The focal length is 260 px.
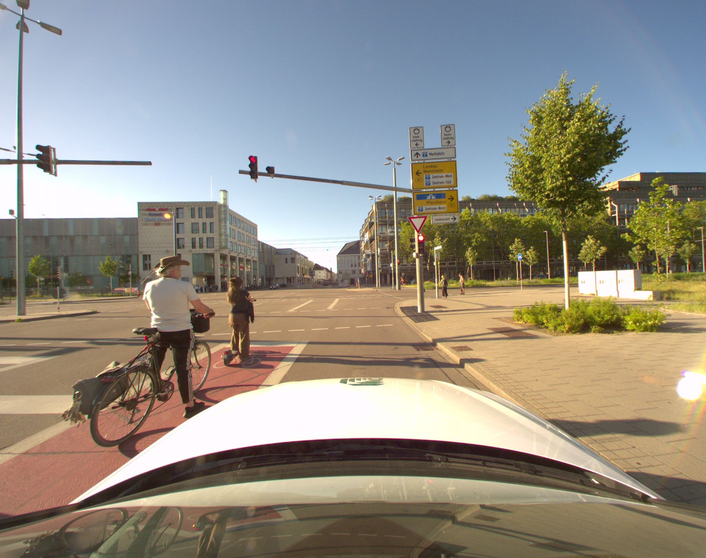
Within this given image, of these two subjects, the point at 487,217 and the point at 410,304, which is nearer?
the point at 410,304

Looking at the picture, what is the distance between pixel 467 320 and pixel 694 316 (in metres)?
5.76

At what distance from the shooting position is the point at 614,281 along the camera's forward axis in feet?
46.7

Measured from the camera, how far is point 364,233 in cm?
7721

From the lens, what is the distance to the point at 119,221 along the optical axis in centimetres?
6031

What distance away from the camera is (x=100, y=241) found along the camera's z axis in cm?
5960

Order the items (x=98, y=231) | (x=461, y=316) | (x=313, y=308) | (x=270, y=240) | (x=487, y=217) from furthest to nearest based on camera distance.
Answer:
(x=98, y=231) > (x=487, y=217) > (x=270, y=240) > (x=313, y=308) > (x=461, y=316)

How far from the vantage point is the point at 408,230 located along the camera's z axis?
56049 mm

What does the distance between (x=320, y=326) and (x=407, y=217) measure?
6.02 m

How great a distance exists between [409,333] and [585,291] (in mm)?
15210

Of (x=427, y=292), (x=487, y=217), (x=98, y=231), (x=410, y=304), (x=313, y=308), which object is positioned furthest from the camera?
(x=98, y=231)

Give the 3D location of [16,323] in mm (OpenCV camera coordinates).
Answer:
(-13163, 1762, 10191)

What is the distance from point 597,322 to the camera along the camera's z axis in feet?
20.6

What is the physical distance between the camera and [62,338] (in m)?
7.23

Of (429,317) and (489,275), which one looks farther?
(489,275)

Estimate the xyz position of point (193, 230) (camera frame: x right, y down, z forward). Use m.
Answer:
(-38.24, -10.66, 61.39)

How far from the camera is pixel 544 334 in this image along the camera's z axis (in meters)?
6.05

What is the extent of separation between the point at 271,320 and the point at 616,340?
31.1 feet

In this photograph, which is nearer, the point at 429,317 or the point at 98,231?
the point at 429,317

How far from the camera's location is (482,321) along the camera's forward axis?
8171mm

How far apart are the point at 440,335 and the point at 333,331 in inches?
116

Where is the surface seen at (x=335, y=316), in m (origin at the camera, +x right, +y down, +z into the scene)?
(-0.89, 1.57, 10.73)

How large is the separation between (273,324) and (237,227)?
72430 mm
